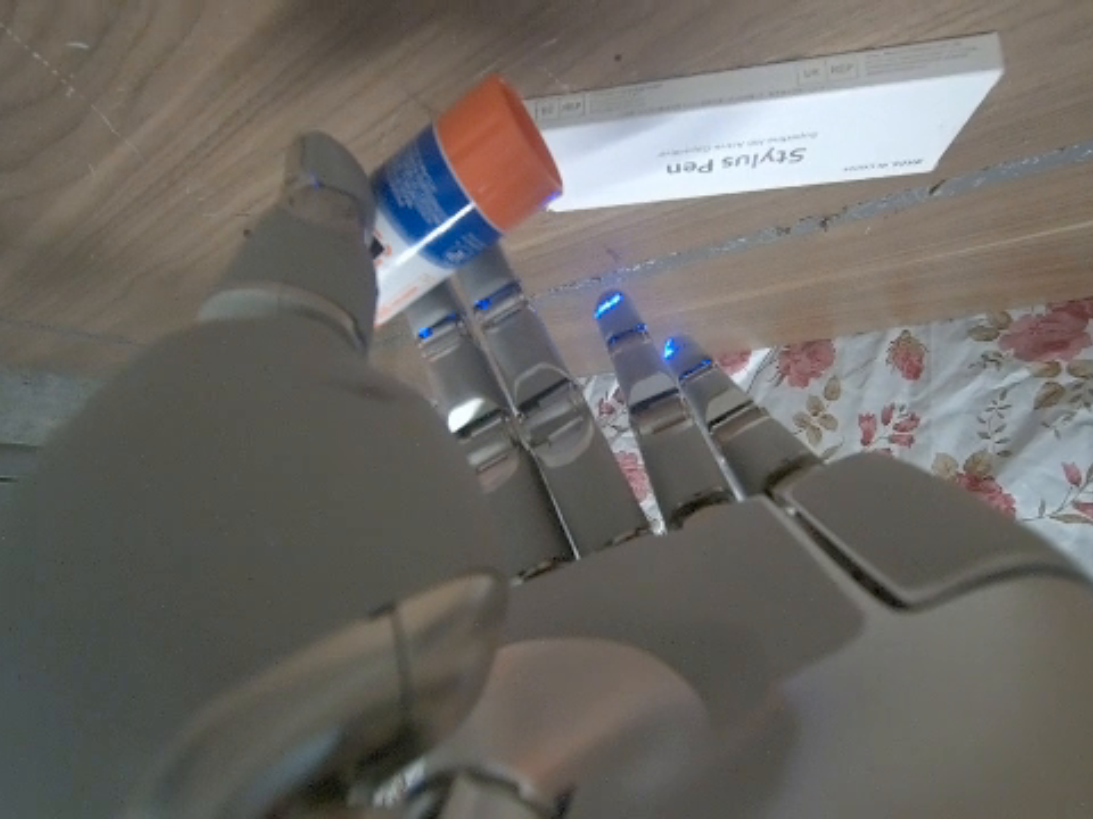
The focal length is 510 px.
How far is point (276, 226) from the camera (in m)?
0.081
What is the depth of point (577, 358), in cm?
61.3
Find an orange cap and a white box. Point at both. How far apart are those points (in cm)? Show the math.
Orange cap: pixel (499, 160), depth ≈ 10.5 cm
White box: pixel (843, 117), depth ≈ 20.6 cm
Difference across the image ≈ 13.4 cm
Depth difference = 20.6 − 10.5 = 10.1 cm
Straight-line distance = √(difference across the image² + depth difference²) = √(13.4² + 10.1²) = 16.8 cm
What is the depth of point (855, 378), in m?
0.526
